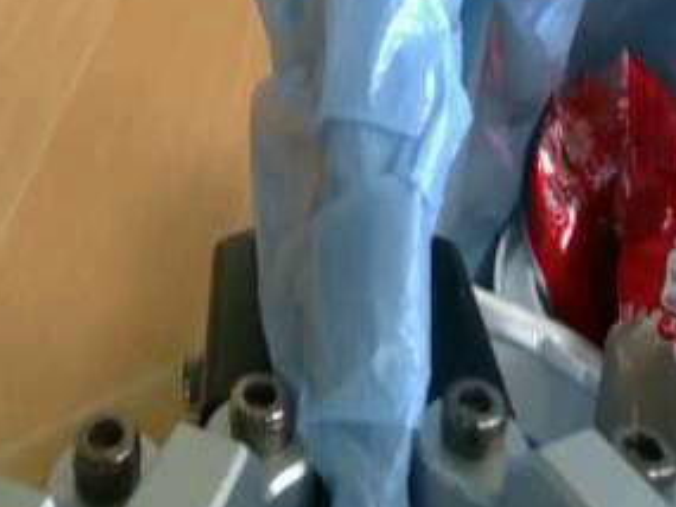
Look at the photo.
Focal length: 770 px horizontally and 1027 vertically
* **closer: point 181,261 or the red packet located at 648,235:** The red packet located at 648,235
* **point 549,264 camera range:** 249mm
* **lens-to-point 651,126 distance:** 227mm
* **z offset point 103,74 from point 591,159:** 276mm
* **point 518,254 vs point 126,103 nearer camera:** Point 518,254
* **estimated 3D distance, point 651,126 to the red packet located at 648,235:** 24mm
